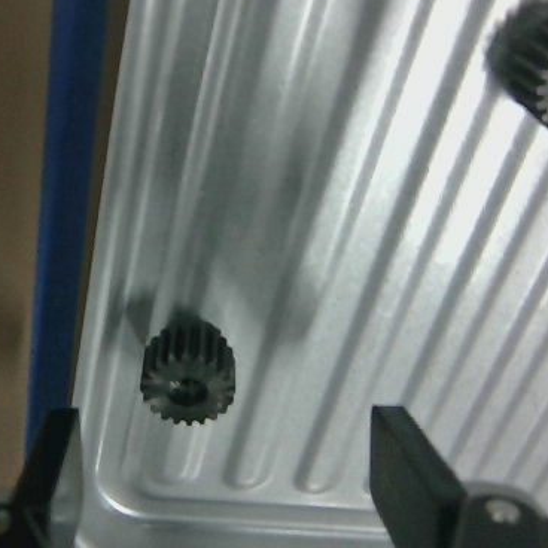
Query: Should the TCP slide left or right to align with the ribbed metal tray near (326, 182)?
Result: right
